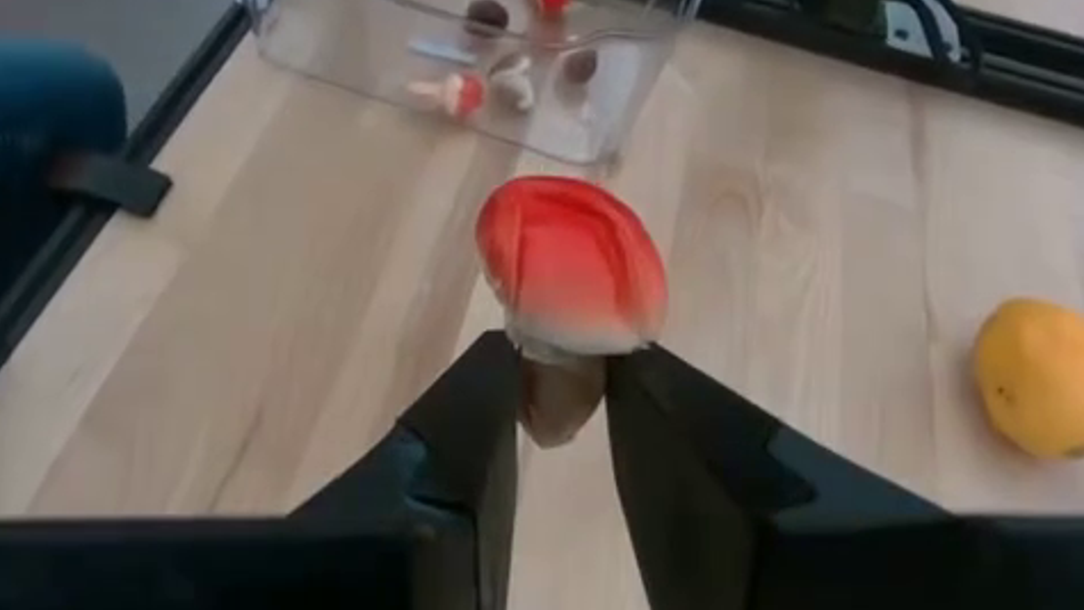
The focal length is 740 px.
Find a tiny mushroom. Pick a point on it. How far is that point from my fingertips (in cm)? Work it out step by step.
Where the fingertips would meet: at (565, 361), depth ≈ 10.9 cm
Tiny mushroom: at (564, 243), depth ≈ 9.2 cm
Forward = object depth - fingertip depth = 9.2 - 10.9 = -1.7 cm
Right of the fingertips ≈ -0.2 cm
Down from the fingertips ≈ -1.8 cm
Distance = √(forward² + right² + down²) = √((-1.7)² + (-0.2)² + (-1.8)²) = 2.5 cm
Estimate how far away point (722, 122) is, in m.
0.462
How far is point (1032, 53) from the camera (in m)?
0.518
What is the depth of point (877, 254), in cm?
41.6
